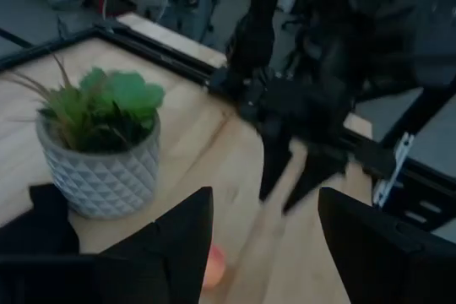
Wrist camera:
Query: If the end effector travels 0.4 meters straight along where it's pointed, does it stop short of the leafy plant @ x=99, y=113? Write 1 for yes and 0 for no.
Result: 0
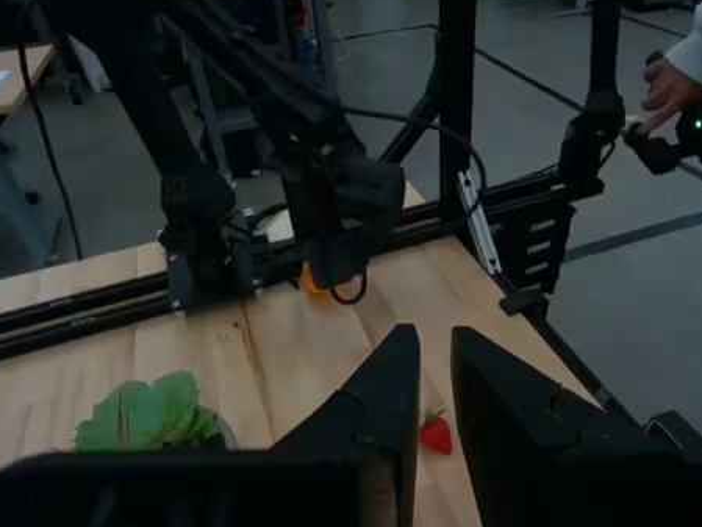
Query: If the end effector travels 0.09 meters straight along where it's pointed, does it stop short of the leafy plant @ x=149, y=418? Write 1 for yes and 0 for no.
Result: 1
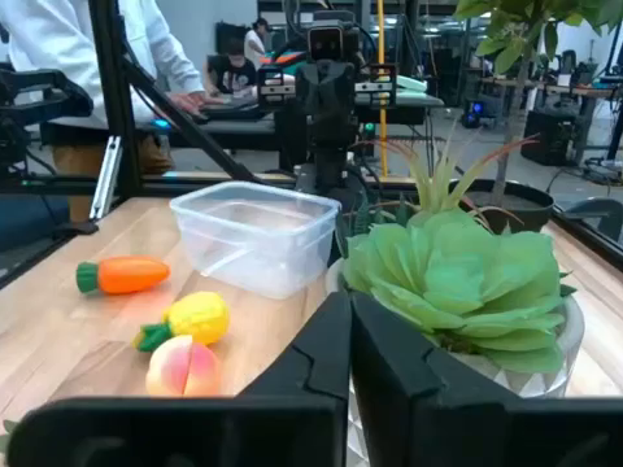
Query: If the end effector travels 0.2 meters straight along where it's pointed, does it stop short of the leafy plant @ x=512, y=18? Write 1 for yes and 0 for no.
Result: 1
